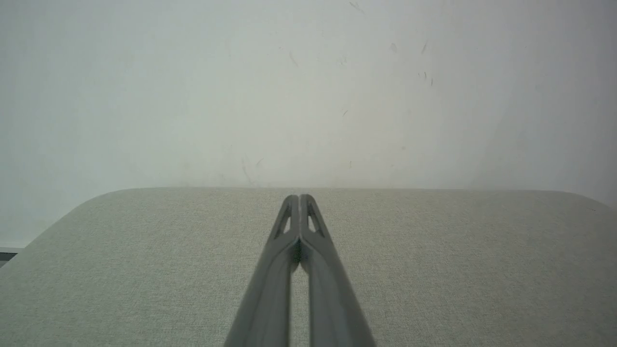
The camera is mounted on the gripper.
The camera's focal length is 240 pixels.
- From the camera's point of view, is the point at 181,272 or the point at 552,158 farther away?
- the point at 552,158
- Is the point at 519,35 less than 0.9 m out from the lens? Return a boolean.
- true
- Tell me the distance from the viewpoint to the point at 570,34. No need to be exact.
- 0.47 m
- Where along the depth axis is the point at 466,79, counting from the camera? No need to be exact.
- 0.51 m
